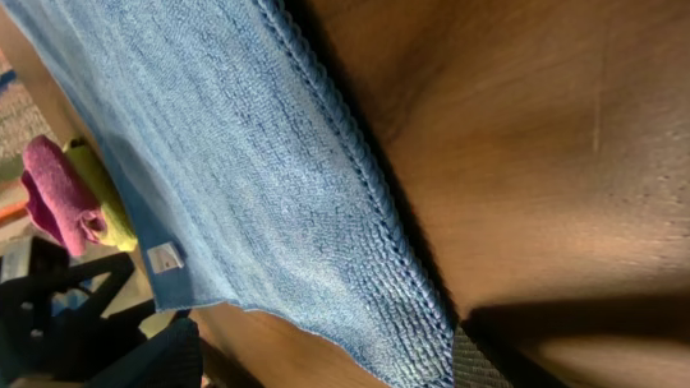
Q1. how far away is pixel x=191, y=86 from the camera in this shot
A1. 13.1 centimeters

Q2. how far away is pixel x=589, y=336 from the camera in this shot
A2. 7.0 centimeters

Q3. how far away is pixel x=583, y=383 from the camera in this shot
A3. 7.7 centimeters

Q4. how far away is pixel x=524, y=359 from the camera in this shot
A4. 7.3 centimeters

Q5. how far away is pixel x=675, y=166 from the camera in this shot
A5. 4.8 centimeters

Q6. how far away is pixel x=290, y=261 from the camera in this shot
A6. 14.2 centimeters

